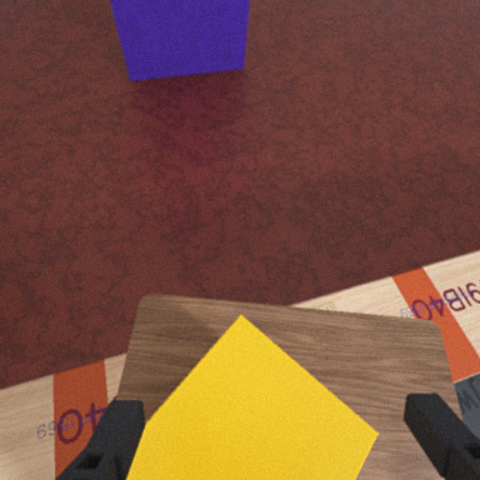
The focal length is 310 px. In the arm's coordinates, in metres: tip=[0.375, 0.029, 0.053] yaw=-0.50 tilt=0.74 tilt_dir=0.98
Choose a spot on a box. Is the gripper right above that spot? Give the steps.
Box: pixel (251, 420)
Spot straight below the gripper: (248, 411)
Gap right in the image: about 0.001 m
Gap up in the image: about -0.004 m
Image right, in the arm's axes = (cos(yaw), sin(yaw)) = (cos(-0.50), sin(-0.50)) = (0.878, -0.479)
Image up, in the arm's axes = (-sin(yaw), cos(yaw)) = (0.479, 0.878)
Move = gap right * image right + gap up * image up = 0.001 * (0.878, -0.479) + (-0.004) * (0.479, 0.878) = (-0.001, -0.004) m
New position = tip + move = (0.375, 0.029) + (-0.001, -0.004) = (0.374, 0.025) m
Length of the move = sqrt((-0.001)^2 + (-0.004)^2) = 0.004 m
Lined up (within 0.02 m)? 0.004 < 0.02, so yes
